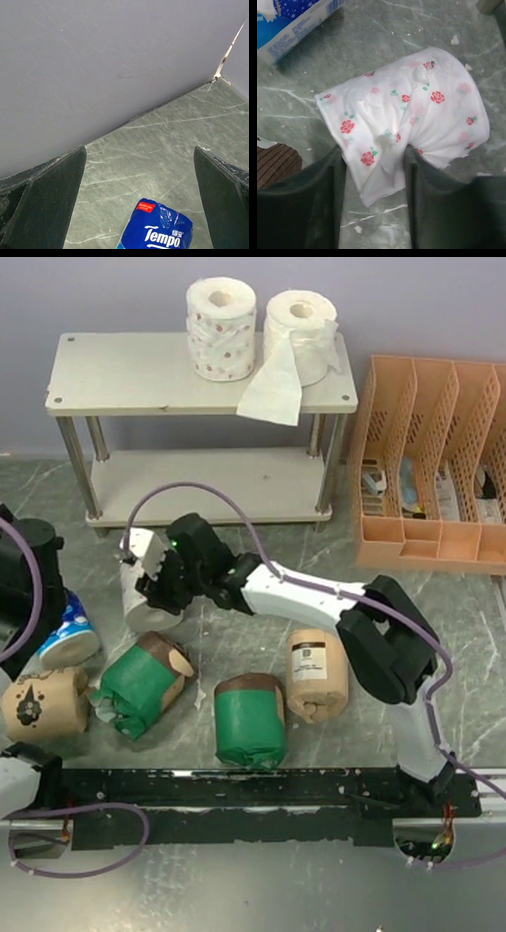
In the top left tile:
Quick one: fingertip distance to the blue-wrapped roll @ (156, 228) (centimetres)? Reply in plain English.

The distance separating the blue-wrapped roll @ (156, 228) from the fingertips is 19.7 centimetres.

